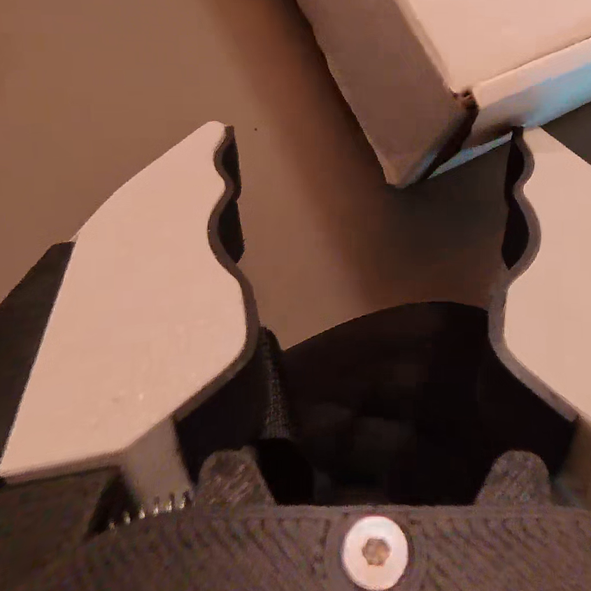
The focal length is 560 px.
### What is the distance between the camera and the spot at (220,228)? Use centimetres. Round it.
10 centimetres or so.

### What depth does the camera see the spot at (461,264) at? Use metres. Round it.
Somewhere near 0.16 metres.

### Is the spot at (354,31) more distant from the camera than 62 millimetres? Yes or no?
Yes

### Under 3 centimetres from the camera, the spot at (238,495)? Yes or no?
No

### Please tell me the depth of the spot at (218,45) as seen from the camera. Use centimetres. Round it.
Its depth is about 17 centimetres.

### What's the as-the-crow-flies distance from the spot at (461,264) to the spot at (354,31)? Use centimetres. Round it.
Roughly 7 centimetres in a straight line.

